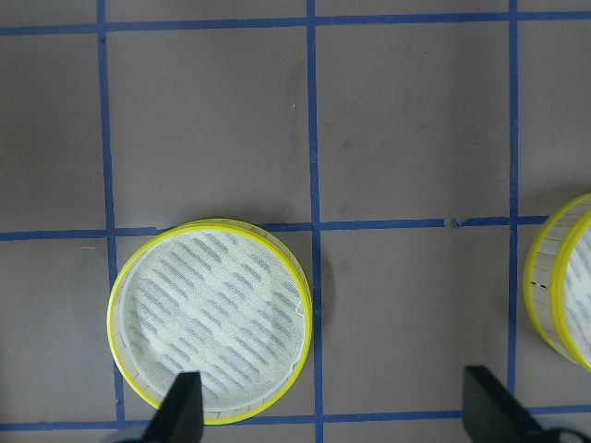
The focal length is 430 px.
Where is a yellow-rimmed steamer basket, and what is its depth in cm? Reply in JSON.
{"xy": [210, 319], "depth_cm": 49.3}
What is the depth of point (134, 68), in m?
0.497
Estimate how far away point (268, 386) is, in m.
0.490
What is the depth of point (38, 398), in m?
0.523
